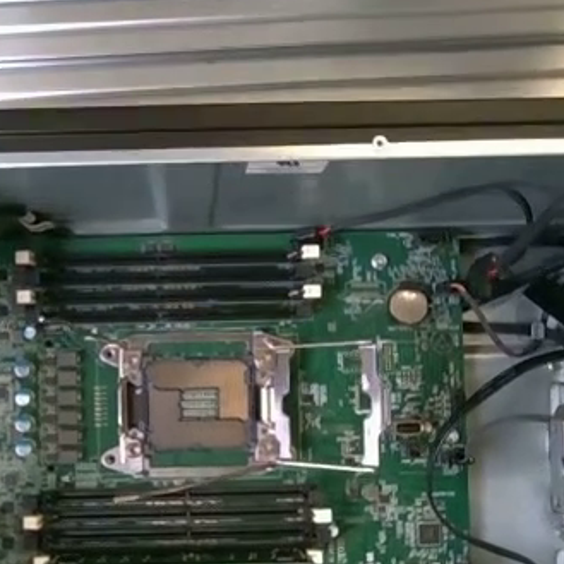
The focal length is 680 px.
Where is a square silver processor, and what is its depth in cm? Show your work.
Position in the image: (199, 403)
Edges: (117, 405), (283, 405)
Size in pixels = 283 − 117 = 166 px
Actual size ≈ 8.7 cm
Depth = focal length × actual size ÷ size in pixels = 680 × 8.7 ÷ 166 = 35.6 cm
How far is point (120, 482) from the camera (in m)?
0.36
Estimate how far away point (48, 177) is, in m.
0.27
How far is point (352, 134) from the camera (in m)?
0.21
